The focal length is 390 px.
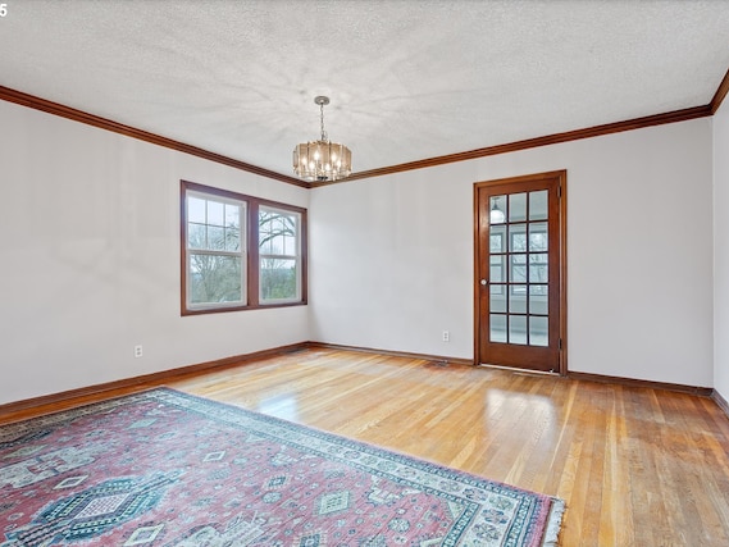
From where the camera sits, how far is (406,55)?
260cm

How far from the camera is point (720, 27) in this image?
2347 millimetres

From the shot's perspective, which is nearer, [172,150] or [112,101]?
[112,101]

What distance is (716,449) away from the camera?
2407 millimetres

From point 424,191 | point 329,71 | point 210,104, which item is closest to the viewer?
point 329,71

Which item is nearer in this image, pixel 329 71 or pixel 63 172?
pixel 329 71

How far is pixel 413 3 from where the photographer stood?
2105mm

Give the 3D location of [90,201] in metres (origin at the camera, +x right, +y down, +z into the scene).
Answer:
(-2.54, -0.66, 3.55)

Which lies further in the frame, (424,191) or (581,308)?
(424,191)

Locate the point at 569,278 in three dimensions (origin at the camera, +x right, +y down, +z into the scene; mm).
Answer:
(2153, 53, 4104)

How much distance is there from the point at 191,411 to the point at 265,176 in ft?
10.9

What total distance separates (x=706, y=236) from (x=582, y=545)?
3.23 metres

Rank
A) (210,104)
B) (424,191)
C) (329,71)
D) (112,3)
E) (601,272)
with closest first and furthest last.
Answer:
1. (112,3)
2. (329,71)
3. (210,104)
4. (601,272)
5. (424,191)

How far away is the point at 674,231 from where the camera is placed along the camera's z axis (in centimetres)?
361

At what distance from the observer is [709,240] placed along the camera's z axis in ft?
11.4

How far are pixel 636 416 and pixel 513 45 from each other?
281cm

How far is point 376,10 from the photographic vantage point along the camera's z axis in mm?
2157

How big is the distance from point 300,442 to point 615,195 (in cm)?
372

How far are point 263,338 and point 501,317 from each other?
306 centimetres

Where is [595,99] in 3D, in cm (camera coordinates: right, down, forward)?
(194, -147, 329)

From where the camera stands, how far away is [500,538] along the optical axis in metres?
1.58

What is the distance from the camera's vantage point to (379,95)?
3.17 metres

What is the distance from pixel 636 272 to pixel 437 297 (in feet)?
6.82
